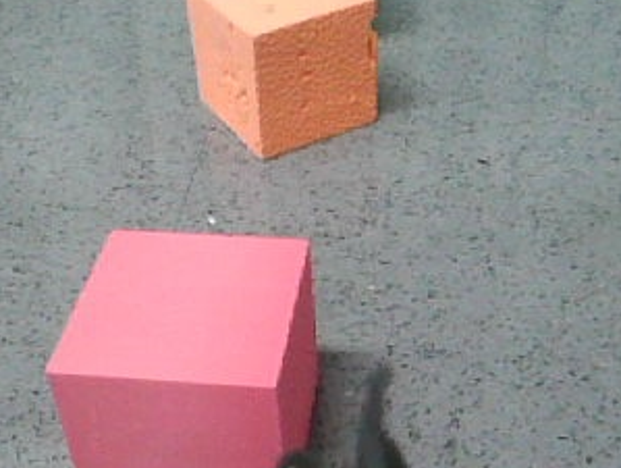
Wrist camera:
Which one is more in the foreground, point (389, 88) or point (356, 398)?
Going with point (356, 398).

Can you tell how far point (44, 15) is from the camera?
I'd estimate 56.7 cm.

Camera distance of point (204, 277)?
That's 29.4 cm.

which is nearer, point (250, 157) or point (401, 394)
point (401, 394)

Looking at this photo, what's the depth of point (339, 34)?
I'd estimate 42.7 cm.

how far between point (356, 398) and point (204, 277)
They're about 7.4 cm apart.

how far away is point (44, 15) from point (401, 394)
My estimate is 33.8 cm.

